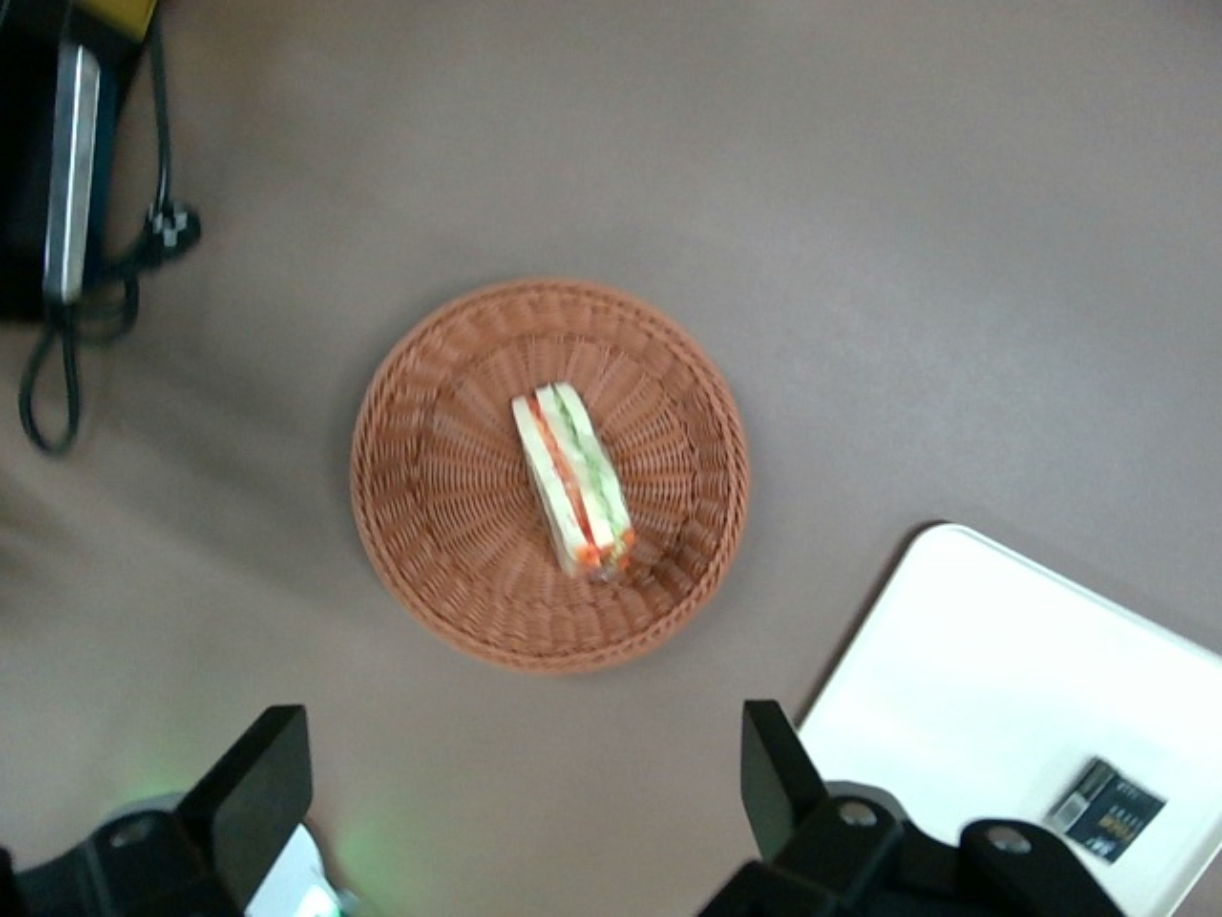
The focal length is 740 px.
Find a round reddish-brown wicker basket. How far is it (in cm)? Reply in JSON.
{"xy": [430, 497], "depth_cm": 59.1}
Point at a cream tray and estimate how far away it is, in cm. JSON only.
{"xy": [995, 669], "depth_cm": 61.7}
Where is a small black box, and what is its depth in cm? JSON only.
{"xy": [1110, 809], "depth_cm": 61.0}
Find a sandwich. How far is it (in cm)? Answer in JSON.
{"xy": [569, 476], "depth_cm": 50.8}
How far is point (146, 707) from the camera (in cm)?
64.1
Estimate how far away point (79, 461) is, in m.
0.604
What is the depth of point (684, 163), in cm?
55.4
